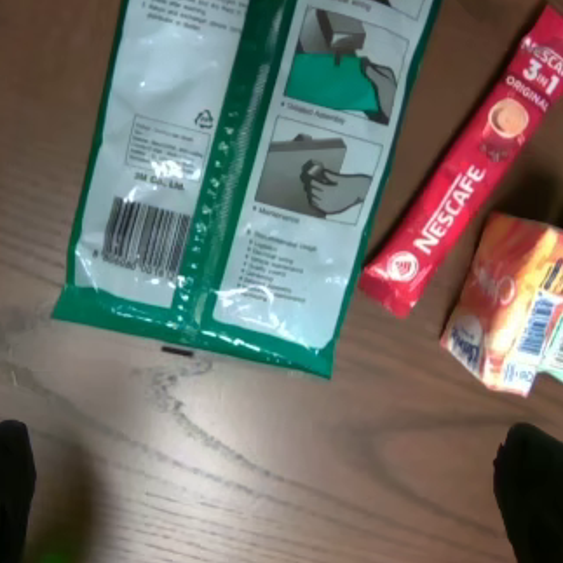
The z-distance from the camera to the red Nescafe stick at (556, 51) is 0.257 m.
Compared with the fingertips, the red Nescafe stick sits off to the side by 0.136 m right.
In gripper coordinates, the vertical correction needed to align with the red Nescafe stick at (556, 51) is 0.042 m up.
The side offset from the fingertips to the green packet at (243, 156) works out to 0.008 m left.
